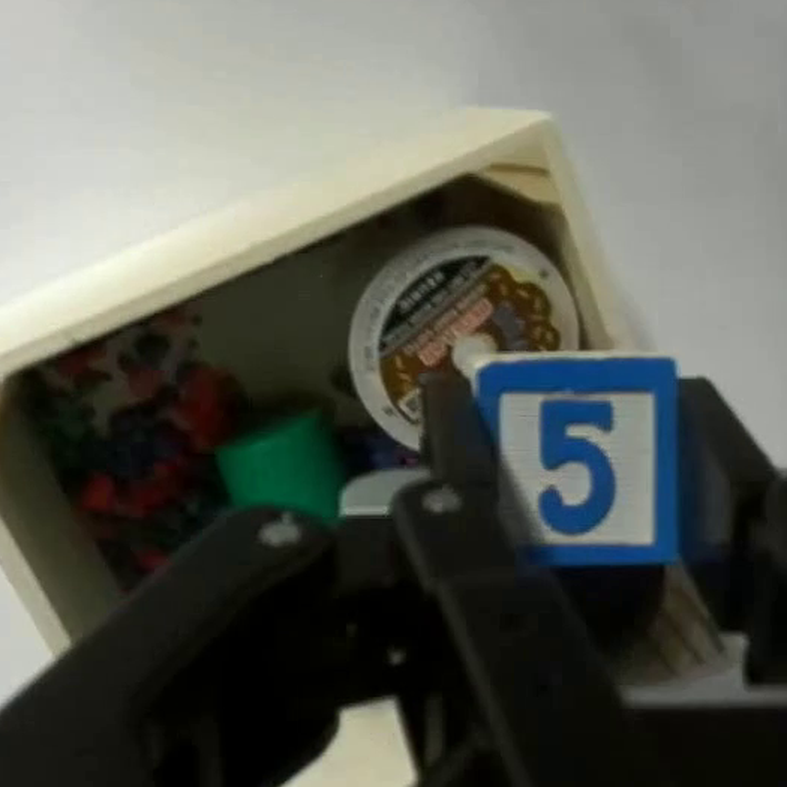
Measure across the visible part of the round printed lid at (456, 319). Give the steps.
Real size ~ 4.7 cm
Endpoints: (356, 383), (549, 260)
Size in the image = sqrt((549 - 356)**2 + (383 - 260)**2) = 229 px
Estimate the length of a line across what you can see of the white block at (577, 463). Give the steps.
Real size ~ 3.1 cm
Endpoints: (575, 354), (579, 567)
Size in the image = sqrt((579 - 575)**2 + (567 - 354)**2) = 213 px
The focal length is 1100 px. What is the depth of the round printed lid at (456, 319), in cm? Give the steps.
Depth = focal length * real size / size in the image = 1100 * 4.7 / 229 = 22.6 cm
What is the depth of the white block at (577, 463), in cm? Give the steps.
Depth = focal length * real size / size in the image = 1100 * 3.1 / 213 = 16.0 cm
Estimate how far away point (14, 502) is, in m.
0.213
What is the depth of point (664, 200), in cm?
28.1
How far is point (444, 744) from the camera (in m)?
0.102
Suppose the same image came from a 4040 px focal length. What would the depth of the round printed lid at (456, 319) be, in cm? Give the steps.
Depth = focal length * real size / size in the image = 4040 * 4.7 / 229 = 82.9 cm
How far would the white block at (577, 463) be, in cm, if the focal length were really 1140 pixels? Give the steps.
Depth = focal length * real size / size in the image = 1140 * 3.1 / 213 = 16.6 cm
